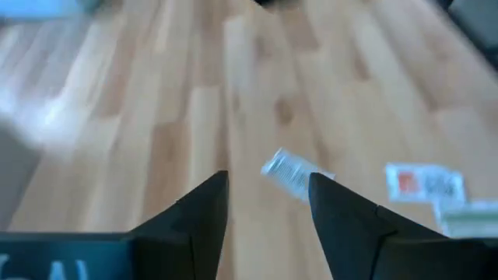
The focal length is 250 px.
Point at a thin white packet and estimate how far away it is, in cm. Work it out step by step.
Location: (421, 183)
Opposite edges: (387, 181), (463, 184)
Size in the image = √((463 − 387)² + (184 − 181)²) = 76 px
Physical size ≈ 6.7 cm
Distance = focal length × physical size / size in the image = 250 × 6.7 / 76 = 22.0 cm
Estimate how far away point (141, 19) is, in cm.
41.6
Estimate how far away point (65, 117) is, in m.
0.312
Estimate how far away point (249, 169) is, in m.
0.253
